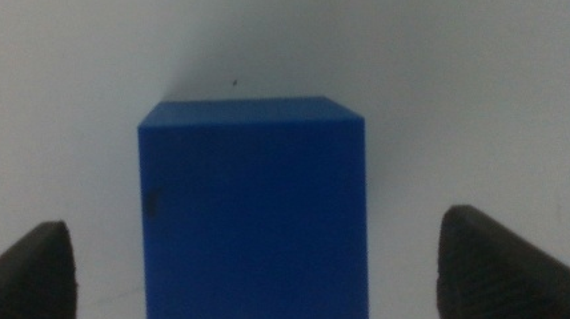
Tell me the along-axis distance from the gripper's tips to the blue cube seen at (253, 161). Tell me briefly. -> 0.021 metres from the fingertips.
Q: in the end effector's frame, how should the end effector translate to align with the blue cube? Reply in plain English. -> 0.002 metres to the left and 0.012 metres up in the end effector's frame.
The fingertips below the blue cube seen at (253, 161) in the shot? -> Yes.
